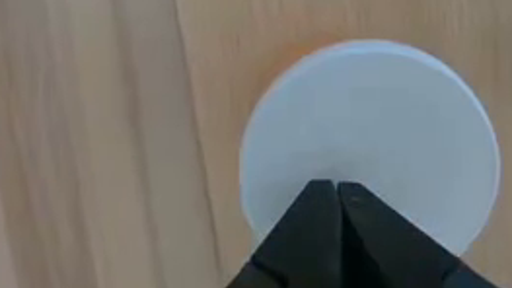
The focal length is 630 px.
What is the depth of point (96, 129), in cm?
21.5
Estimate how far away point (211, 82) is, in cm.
17.0
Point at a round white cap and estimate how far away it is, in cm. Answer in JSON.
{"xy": [370, 119], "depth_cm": 10.3}
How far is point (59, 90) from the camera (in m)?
0.212
